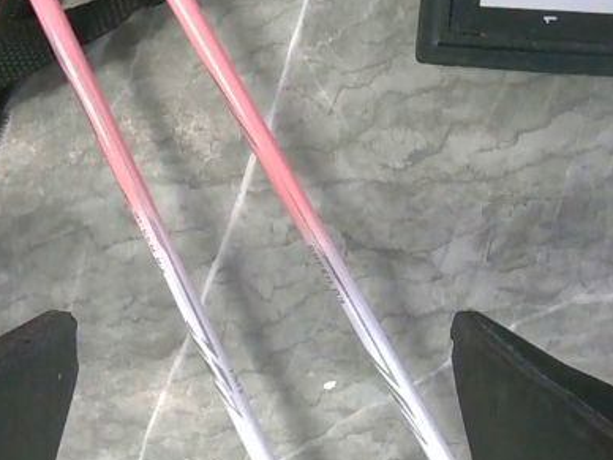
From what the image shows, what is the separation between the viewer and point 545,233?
0.208 meters

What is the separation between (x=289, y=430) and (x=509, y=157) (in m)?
0.112

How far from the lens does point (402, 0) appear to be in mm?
202

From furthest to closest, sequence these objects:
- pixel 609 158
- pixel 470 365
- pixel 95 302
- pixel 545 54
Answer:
pixel 95 302
pixel 609 158
pixel 545 54
pixel 470 365

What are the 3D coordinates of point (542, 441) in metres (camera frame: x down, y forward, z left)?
(0.030, 0.097, -0.033)

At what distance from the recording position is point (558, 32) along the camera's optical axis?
180mm

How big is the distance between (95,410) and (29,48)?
12.0cm

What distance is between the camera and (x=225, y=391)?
20.1cm

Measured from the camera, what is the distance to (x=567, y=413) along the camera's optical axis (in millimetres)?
88

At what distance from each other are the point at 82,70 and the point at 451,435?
15.8 centimetres

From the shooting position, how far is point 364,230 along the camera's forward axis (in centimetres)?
21.4

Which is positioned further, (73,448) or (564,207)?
(73,448)

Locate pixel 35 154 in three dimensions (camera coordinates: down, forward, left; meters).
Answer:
(-0.025, 0.221, 0.089)

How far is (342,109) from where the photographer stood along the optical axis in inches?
8.22

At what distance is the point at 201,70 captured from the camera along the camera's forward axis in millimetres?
211

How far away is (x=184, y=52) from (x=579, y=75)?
4.62 inches

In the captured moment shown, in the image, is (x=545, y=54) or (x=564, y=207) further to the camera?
(x=564, y=207)

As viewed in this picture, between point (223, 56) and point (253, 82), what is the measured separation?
0.85 inches

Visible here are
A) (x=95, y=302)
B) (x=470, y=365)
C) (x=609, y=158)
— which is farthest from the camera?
(x=95, y=302)

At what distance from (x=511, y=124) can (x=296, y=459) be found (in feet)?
0.417

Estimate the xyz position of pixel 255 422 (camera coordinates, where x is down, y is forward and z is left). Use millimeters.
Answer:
(58, 205, 16)

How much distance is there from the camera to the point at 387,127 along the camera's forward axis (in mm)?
208

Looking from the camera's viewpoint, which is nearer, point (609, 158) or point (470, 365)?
point (470, 365)
